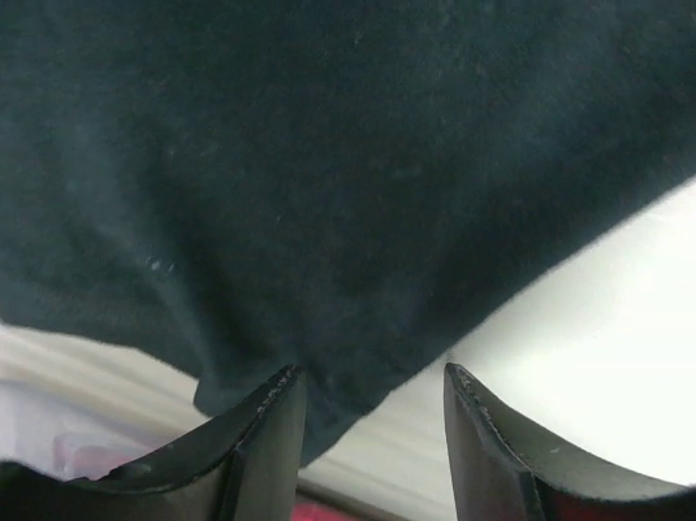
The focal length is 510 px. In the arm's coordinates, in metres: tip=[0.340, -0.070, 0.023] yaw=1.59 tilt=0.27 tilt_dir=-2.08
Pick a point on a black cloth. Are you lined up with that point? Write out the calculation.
Black cloth: pixel (234, 189)
Where the gripper would land: (374, 372)
Error right in the picture ~ -0.032 m
Error up in the picture ~ 0.058 m
Picture right, in the arm's axes = (cos(yaw), sin(yaw)) = (cos(1.59), sin(1.59)) = (-0.019, 1.000)
Picture up, in the arm's axes = (-sin(yaw), cos(yaw)) = (-1.000, -0.019)
Move = error right * picture right + error up * picture up = -0.032 * (-0.019, 1.000) + 0.058 * (-1.000, -0.019) = (-0.057, -0.033) m
Target = tip + move = (0.340, -0.070) + (-0.057, -0.033) = (0.283, -0.103) m
Length of the move = sqrt((-0.057)**2 + (-0.033)**2) = 0.066 m
Lined up (within 0.02 m)? 0.066 >= 0.02, so no
